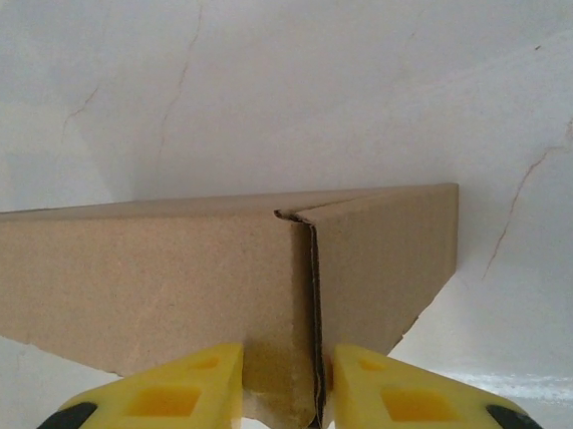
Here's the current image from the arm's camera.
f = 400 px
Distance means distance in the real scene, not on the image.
The segment joining the spot at pixel <510, 102> and the spot at pixel <265, 117> has a length of 0.151m.
From the viewpoint of this photo, the spot at pixel <218, 9> is 0.291m away.
The real-world distance between the spot at pixel <14, 3> and the spot at pixel <453, 284> is approximately 0.547m.
Straight-line distance, the spot at pixel <63, 248> to the spot at pixel <44, 324>: 0.041m.
Of the spot at pixel <510, 102> and the spot at pixel <44, 324>, nearest the camera position is the spot at pixel <44, 324>.
Between the spot at pixel <265, 117> and the spot at pixel <453, 284>, the object deeper in the scene is the spot at pixel <265, 117>.
The depth of the spot at pixel <63, 248> is 0.147m.
